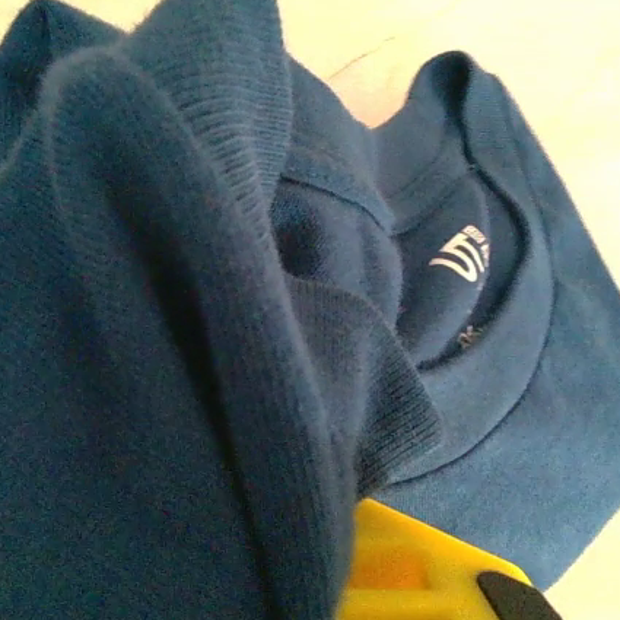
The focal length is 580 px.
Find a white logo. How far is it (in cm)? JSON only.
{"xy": [464, 258], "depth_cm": 20.2}
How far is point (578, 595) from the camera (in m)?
0.257
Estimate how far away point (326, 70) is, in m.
0.271
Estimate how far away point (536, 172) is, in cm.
23.1
